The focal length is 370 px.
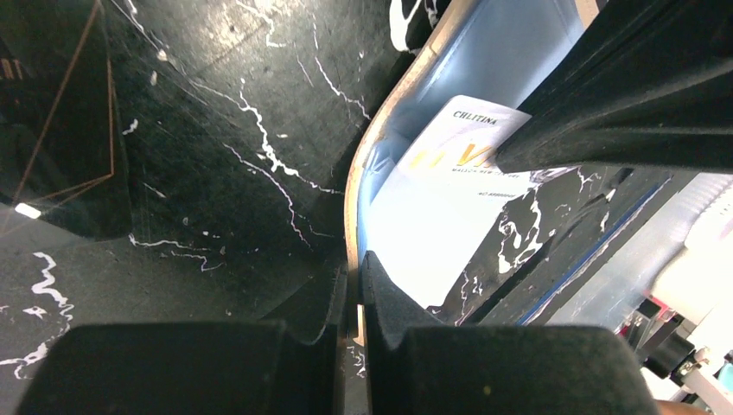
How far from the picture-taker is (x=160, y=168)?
0.312 feet

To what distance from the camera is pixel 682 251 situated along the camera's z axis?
0.591 m

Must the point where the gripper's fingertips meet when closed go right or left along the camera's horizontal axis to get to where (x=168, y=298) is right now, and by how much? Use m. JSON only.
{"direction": "left", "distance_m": 0.058}

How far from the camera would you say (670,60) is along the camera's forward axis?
0.076 metres

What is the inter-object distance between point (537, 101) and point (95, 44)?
0.112m

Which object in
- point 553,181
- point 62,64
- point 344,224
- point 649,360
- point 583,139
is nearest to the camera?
point 62,64

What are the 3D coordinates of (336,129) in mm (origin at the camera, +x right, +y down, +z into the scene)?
(-7, -26, 118)

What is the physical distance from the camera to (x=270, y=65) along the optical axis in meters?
0.097

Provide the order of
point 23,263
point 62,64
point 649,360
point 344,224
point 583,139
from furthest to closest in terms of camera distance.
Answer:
point 649,360 > point 344,224 > point 583,139 > point 23,263 > point 62,64

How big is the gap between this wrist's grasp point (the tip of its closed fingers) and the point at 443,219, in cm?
4.8

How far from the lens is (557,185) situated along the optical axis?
0.226 m

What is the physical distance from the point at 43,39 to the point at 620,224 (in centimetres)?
41.0

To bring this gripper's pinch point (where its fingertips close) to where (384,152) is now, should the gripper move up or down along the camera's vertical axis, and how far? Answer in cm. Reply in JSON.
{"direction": "up", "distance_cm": 3.8}

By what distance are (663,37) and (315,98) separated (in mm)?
83

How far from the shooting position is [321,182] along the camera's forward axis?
0.415 feet

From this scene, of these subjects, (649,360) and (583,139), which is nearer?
(583,139)

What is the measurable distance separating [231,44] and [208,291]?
7.8cm

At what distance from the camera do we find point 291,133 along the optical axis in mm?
110

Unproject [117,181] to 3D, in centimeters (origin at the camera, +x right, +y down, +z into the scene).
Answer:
(-5.5, -0.7, 8.3)

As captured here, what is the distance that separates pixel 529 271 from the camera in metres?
0.284

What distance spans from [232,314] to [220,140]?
0.068m

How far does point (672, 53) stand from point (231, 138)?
103mm

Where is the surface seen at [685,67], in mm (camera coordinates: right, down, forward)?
(65, -29, 73)

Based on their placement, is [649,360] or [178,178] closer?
[178,178]

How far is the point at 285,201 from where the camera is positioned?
12.2 centimetres

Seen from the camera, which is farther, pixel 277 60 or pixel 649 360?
pixel 649 360

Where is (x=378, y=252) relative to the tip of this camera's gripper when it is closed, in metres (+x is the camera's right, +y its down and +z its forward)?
(0.010, 0.000, 0.010)
